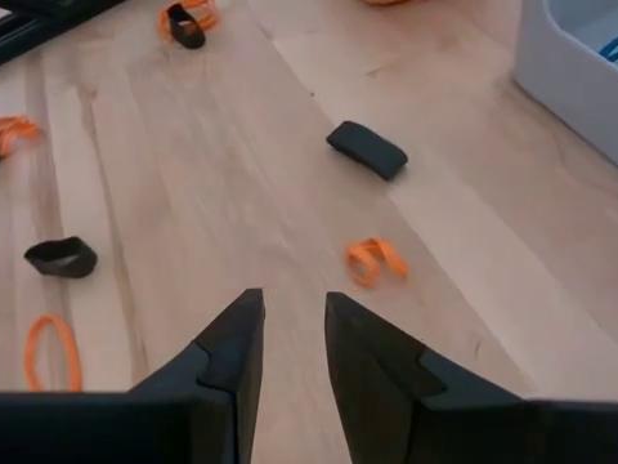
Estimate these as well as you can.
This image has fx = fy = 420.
With depth held fixed, what translation aligns the gripper with the grey basket at pixel column 612, row 108?
A. right 18.2cm, then down 4.0cm B. right 18.2cm, then up 4.0cm C. left 18.2cm, then down 4.0cm D. left 18.2cm, then up 4.0cm

B

What depth would a depth sensor at the camera report for the grey basket at pixel column 612, row 108?
A. 22.7cm B. 31.8cm

A

